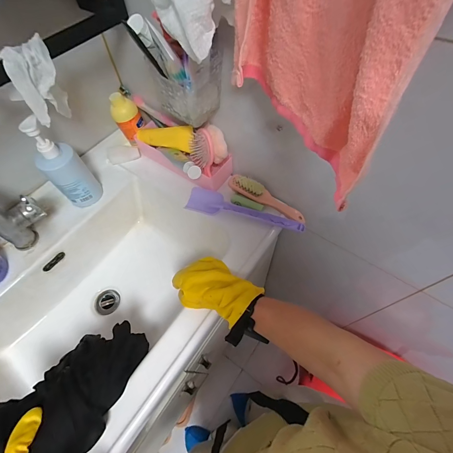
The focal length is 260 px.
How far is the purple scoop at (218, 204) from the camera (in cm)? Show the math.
Edge pixels: (189, 197), (304, 227)
True span parallel to the image plane ≈ 26.1 cm
Apparent span = √((304 - 189)² + (227 - 197)²) = 119 px
Depth = focal length · true span / apparent span = 260 · 26.1 / 119 = 57.0 cm
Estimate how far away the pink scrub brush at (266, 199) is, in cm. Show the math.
Edge pixels: (228, 179), (304, 217)
True span parallel to the image plane ≈ 18.5 cm
Apparent span = √((304 - 228)² + (217 - 179)²) = 85 px
Depth = focal length · true span / apparent span = 260 · 18.5 / 85 = 56.6 cm
